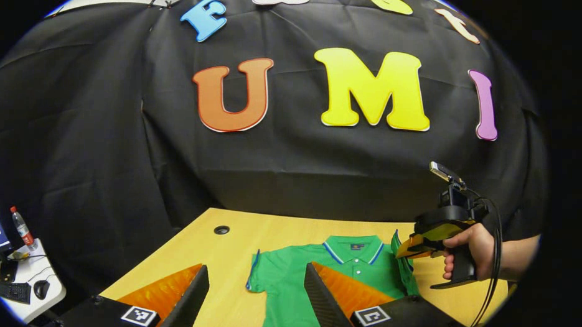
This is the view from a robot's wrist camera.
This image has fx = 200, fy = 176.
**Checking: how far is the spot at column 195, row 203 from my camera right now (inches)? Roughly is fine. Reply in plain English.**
It's about 29 in away.

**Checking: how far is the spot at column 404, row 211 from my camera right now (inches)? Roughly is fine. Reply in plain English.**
It's about 23 in away.

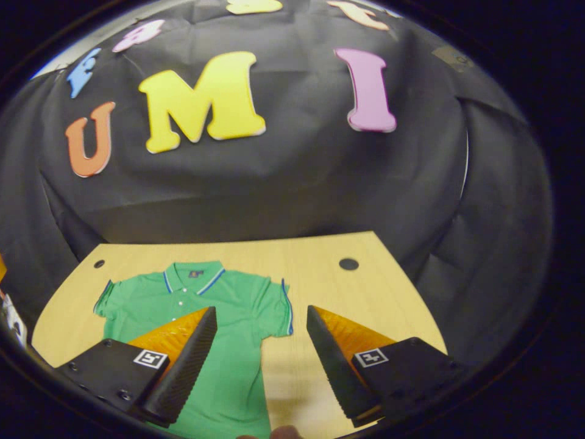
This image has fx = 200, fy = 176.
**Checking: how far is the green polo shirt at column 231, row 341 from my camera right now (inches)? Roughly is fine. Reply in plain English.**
It's about 11 in away.

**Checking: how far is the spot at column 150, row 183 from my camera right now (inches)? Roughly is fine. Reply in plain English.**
It's about 18 in away.

